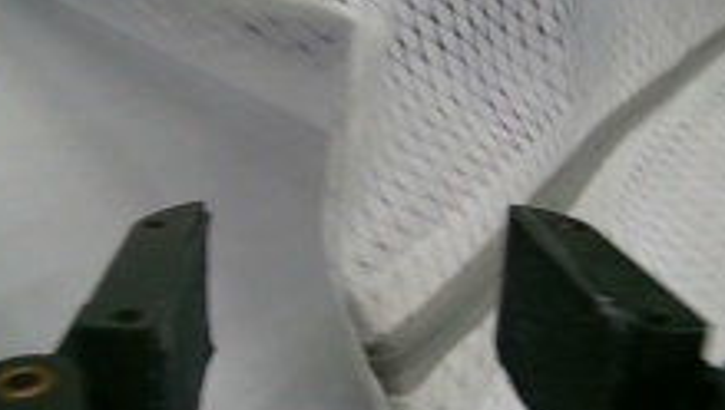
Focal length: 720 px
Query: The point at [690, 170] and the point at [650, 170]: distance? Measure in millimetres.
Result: Approx. 20 millimeters.
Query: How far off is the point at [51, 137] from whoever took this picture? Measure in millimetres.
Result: Approx. 173 millimeters.
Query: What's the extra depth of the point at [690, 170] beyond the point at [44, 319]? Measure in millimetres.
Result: Approx. 132 millimeters.
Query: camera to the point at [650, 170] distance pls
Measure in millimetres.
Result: Approx. 261 millimeters.
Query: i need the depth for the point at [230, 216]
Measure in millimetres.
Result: Approx. 179 millimeters.
